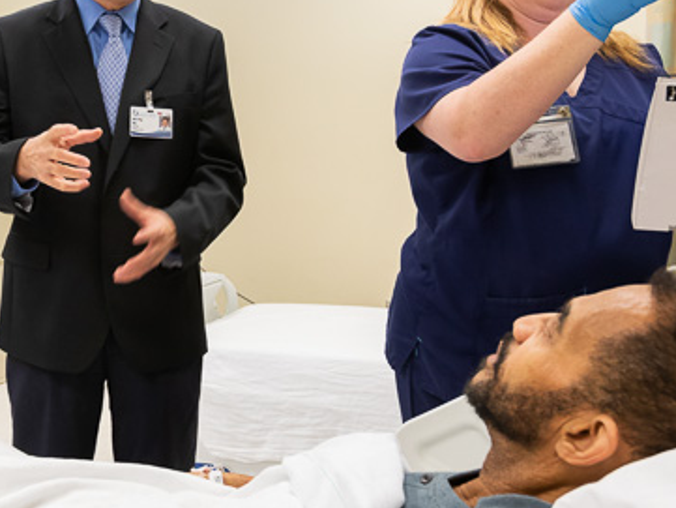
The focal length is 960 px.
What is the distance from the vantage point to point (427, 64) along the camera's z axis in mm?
1599

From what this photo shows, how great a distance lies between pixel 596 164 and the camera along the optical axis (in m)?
1.67

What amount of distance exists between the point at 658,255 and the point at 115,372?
111 centimetres

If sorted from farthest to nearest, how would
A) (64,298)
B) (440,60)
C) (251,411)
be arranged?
(251,411) > (64,298) > (440,60)

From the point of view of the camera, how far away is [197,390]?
2167 millimetres

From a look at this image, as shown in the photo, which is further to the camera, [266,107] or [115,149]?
[266,107]

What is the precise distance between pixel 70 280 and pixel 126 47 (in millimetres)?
538

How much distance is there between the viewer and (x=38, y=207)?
6.57 feet

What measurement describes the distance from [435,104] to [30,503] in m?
0.86

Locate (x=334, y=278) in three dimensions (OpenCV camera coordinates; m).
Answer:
(-0.02, 0.11, 4.48)

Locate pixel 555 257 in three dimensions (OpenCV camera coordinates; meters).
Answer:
(0.35, 0.01, 1.64)

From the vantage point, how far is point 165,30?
213cm

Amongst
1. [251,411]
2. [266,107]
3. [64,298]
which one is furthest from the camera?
[266,107]

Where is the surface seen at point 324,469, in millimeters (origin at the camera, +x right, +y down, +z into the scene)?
(-18, 270, 1200)

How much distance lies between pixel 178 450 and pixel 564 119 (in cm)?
110

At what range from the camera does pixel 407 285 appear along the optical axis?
1.79m

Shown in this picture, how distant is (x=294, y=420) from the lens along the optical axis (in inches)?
121

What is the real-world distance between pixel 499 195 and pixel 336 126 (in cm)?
280

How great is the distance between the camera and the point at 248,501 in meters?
1.22

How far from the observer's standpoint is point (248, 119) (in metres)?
4.54

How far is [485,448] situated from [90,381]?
0.94 m

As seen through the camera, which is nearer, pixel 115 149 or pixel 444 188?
pixel 444 188

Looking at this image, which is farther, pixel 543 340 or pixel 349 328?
pixel 349 328
